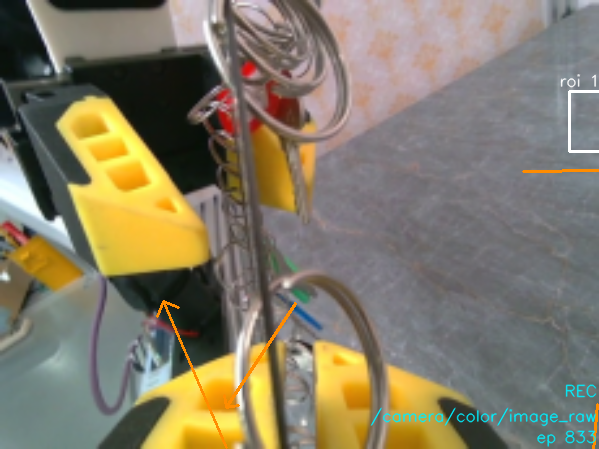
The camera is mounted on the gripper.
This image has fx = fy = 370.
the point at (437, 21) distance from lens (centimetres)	65.2
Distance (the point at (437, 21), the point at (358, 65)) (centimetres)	16.1
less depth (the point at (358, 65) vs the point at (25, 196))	point at (25, 196)
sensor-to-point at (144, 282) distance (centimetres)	36.2
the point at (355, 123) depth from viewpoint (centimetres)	71.5
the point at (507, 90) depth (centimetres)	54.0
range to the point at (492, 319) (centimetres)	29.7
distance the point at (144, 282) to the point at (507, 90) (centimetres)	55.7
